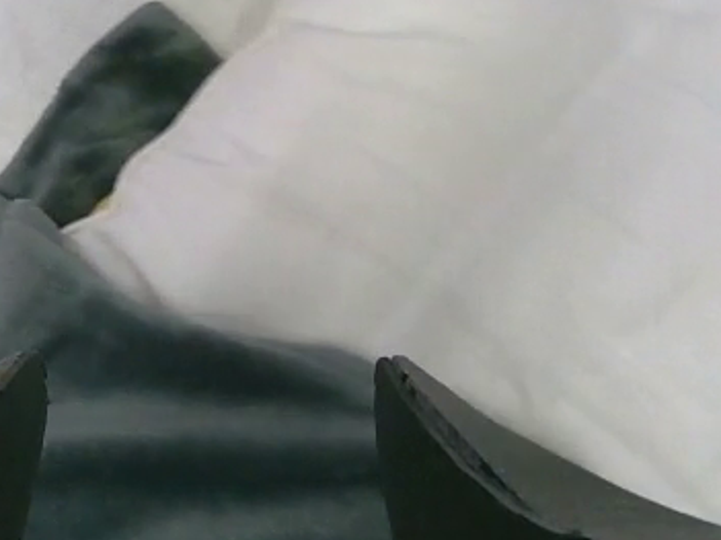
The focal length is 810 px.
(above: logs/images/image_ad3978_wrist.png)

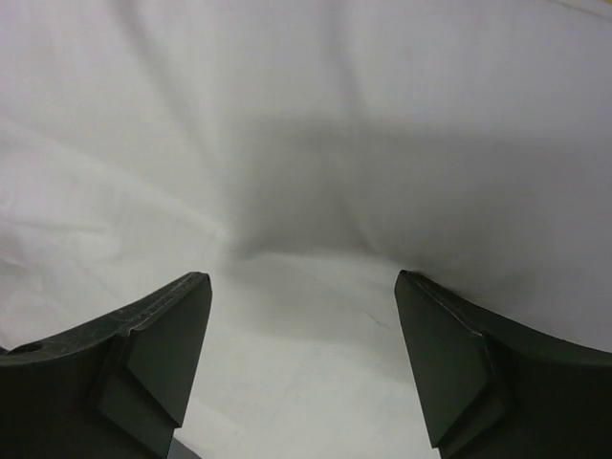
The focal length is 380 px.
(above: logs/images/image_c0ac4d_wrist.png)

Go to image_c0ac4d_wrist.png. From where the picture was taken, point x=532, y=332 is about 3.4 in away.
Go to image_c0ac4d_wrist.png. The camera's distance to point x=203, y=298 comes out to 5.6 in.
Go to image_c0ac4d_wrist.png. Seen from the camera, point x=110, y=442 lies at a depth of 3.0 in.
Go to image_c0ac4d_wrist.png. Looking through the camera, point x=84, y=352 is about 2.7 in away.
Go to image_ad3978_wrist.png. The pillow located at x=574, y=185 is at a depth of 12.4 in.
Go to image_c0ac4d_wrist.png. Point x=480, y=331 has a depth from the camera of 3.4 in.
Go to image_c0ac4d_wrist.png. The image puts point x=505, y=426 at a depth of 2.9 in.
